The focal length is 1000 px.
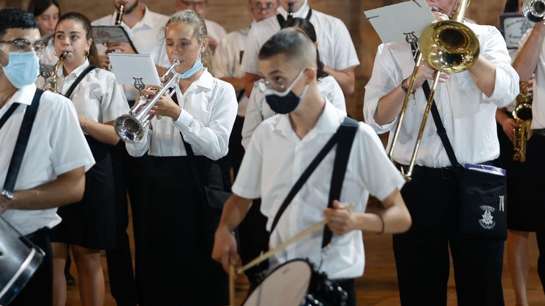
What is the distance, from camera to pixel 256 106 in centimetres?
623

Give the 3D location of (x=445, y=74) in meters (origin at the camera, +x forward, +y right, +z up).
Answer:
(4.12, 0.70, 0.32)

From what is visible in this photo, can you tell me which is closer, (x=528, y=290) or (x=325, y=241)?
(x=325, y=241)

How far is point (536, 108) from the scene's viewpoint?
18.1 ft

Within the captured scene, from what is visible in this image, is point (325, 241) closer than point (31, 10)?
Yes

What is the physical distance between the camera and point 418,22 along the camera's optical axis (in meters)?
4.09

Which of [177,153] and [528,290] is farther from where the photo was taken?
[528,290]

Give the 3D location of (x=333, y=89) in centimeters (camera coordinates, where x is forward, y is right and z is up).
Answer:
(584, 35, 37)

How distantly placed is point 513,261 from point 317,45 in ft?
6.09

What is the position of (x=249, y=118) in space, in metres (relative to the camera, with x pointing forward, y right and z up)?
(6.23, -0.14, 0.22)

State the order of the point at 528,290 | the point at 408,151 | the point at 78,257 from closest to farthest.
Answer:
the point at 408,151
the point at 78,257
the point at 528,290

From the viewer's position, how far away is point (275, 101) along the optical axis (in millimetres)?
3369

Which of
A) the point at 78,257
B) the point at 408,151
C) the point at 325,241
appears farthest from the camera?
the point at 78,257

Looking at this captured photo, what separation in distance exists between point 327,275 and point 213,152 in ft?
4.74

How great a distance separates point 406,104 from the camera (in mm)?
4123

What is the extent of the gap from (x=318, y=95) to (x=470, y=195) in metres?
0.96

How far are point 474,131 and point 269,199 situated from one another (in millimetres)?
1136

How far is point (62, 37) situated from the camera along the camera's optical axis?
18.5ft

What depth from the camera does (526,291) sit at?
6.83 metres

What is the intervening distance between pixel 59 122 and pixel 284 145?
2.87 feet

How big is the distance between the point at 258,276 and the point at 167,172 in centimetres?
136

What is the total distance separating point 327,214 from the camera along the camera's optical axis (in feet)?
10.6

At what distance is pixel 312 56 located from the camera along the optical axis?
11.2ft
